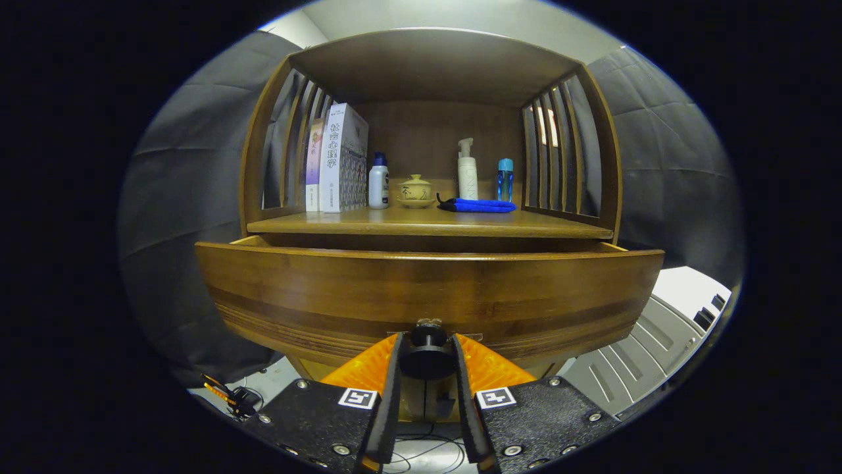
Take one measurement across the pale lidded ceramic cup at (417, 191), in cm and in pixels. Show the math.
True span ≈ 6.7 cm
Opposite edges: (399, 191), (431, 191)
Apparent span = 431 - 399 = 32 px
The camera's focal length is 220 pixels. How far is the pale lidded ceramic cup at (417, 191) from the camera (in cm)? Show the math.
Depth = focal length × true span / apparent span = 220 × 6.7 / 32 = 46.1 cm
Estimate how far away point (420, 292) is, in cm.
14.4
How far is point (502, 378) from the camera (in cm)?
7.8
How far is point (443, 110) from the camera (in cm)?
48.3
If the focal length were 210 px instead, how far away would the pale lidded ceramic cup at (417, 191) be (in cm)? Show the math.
Depth = focal length × true span / apparent span = 210 × 6.7 / 32 = 44.0 cm
